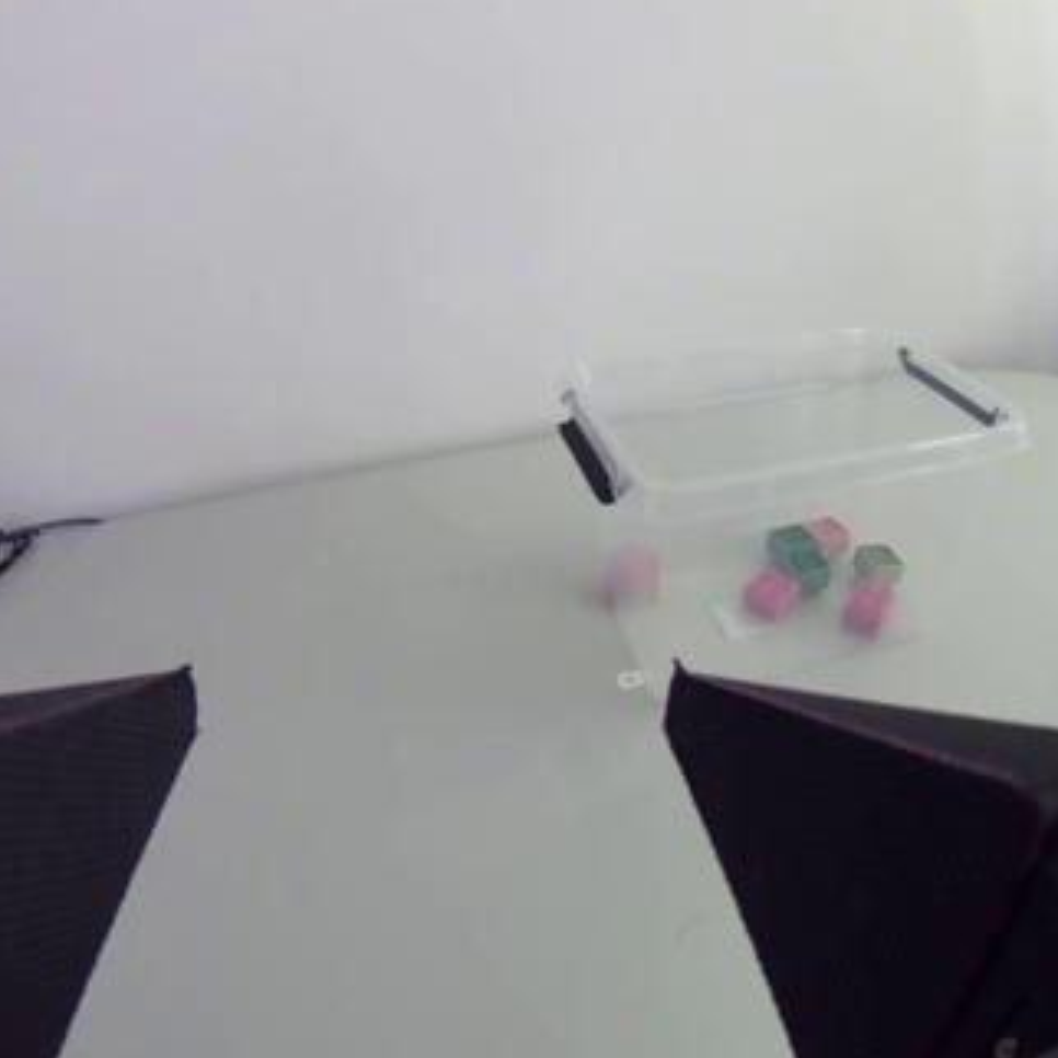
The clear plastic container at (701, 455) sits five hundred thirty millimetres from the camera.
